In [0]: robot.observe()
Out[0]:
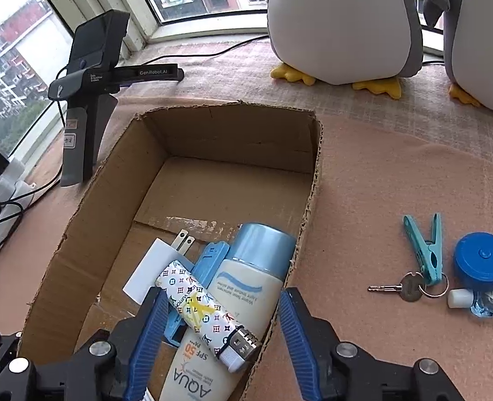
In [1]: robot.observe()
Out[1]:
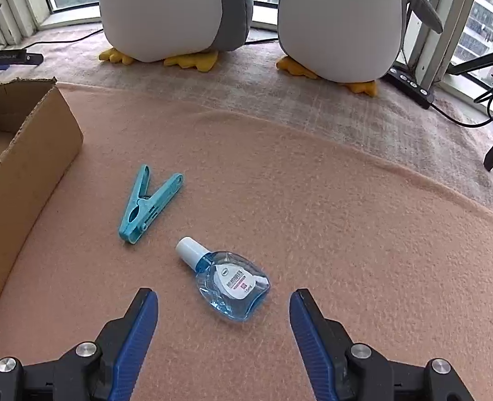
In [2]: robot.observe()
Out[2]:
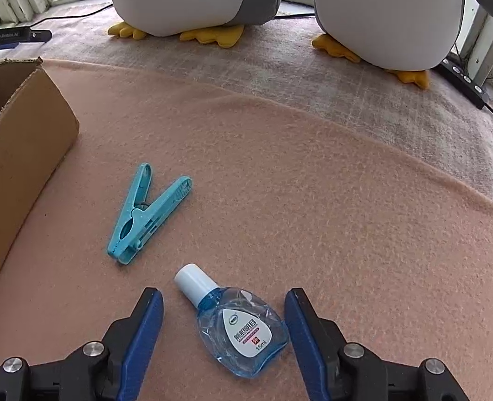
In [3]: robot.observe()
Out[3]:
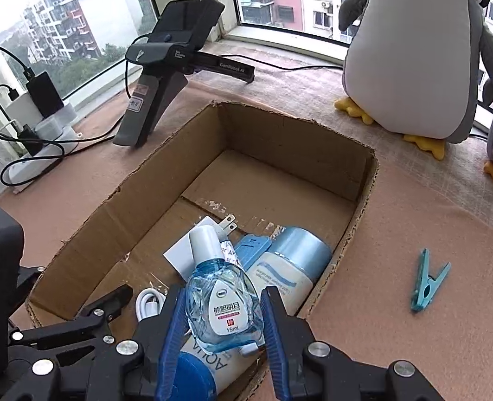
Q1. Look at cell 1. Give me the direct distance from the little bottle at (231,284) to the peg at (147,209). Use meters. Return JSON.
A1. {"value_m": 0.069}

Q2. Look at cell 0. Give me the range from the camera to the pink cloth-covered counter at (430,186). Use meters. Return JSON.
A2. {"value_m": 0.203}

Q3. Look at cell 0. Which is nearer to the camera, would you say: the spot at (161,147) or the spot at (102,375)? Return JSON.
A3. {"value": "spot at (102,375)"}

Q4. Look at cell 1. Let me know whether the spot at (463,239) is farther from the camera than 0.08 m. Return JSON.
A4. {"value": true}

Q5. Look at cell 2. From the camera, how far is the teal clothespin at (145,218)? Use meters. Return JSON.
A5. {"value_m": 0.131}

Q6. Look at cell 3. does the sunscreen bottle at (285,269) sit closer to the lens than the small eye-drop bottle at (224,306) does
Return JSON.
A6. {"value": false}

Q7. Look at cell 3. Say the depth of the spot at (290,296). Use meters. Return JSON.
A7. {"value_m": 0.178}

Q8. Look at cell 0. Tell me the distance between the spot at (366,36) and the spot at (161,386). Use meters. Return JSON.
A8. {"value_m": 0.345}

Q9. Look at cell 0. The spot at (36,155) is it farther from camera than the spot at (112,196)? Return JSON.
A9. {"value": true}

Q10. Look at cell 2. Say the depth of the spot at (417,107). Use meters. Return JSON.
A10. {"value_m": 0.184}

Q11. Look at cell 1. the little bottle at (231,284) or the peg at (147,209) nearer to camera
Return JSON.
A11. {"value": "little bottle"}

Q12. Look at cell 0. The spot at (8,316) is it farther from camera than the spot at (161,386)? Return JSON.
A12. {"value": true}

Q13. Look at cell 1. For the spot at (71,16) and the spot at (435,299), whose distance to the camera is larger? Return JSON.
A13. {"value": "spot at (71,16)"}

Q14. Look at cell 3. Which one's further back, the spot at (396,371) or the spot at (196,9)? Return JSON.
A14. {"value": "spot at (196,9)"}

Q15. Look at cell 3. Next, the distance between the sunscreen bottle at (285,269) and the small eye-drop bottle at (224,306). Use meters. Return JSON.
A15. {"value_m": 0.087}

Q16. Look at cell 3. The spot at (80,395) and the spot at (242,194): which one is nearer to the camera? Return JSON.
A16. {"value": "spot at (80,395)"}

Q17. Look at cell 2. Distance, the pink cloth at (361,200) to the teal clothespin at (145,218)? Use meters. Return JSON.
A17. {"value_m": 0.111}

